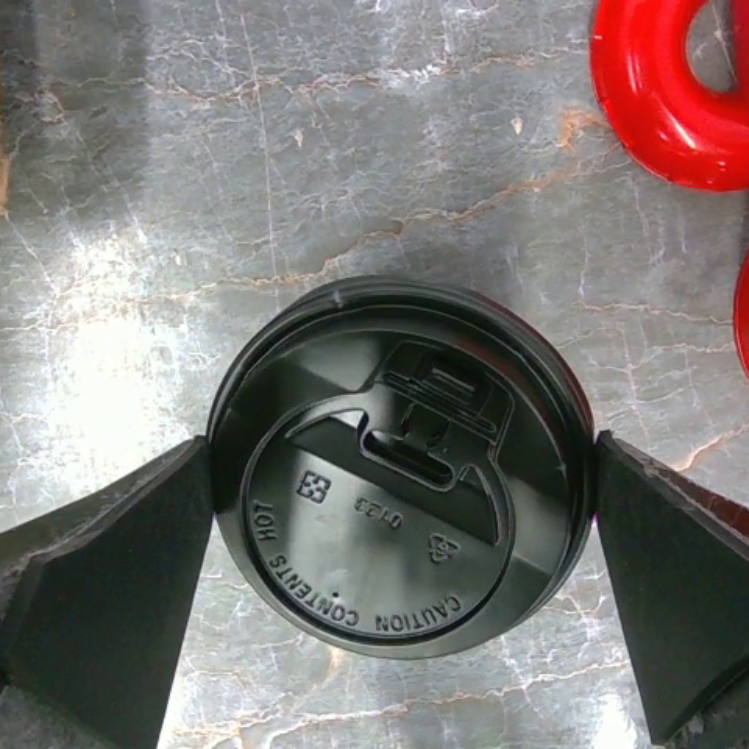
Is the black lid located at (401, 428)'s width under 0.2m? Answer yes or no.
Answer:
Yes
